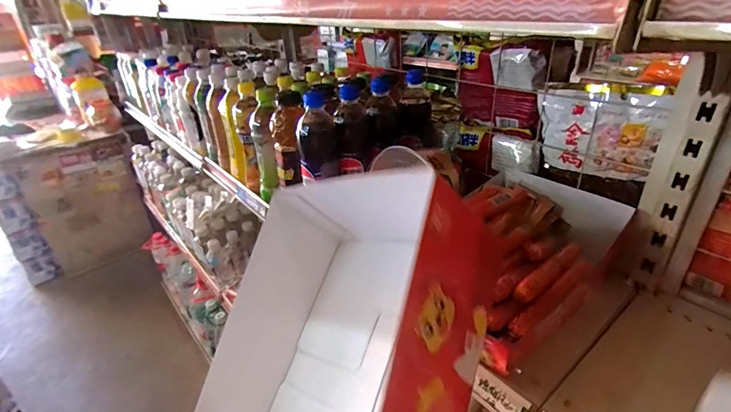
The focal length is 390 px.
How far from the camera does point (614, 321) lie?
46.1 cm

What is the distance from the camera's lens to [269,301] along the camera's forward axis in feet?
1.198

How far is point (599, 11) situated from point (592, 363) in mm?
360

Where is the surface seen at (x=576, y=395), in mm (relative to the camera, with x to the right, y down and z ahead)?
(210, 189, 384)

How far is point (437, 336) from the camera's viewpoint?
0.230m

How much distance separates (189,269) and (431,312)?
1.496 meters

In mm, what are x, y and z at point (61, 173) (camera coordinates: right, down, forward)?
(-1508, -159, 1915)

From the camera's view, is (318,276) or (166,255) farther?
(166,255)

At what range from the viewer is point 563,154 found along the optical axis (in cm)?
55.2

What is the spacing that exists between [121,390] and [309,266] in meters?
1.644

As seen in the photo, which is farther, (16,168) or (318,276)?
(16,168)

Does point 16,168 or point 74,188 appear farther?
point 74,188

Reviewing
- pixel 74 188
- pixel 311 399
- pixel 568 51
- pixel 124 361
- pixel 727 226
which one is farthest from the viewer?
pixel 74 188

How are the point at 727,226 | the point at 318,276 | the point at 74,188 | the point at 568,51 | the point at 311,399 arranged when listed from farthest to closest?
the point at 74,188
the point at 568,51
the point at 727,226
the point at 318,276
the point at 311,399

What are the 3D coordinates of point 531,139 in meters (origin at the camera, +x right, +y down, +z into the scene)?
(0.257, -0.103, 0.599)

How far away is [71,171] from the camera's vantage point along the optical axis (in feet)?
6.342

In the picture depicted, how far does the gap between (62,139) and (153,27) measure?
858 mm

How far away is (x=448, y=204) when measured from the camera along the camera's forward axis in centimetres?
23.8

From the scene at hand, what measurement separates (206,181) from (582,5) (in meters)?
1.386

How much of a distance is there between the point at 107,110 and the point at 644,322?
232.4 centimetres

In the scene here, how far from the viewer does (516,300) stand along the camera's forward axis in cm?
40.6

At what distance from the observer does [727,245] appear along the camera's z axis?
0.449 m

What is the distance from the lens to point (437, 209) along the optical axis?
0.232 meters
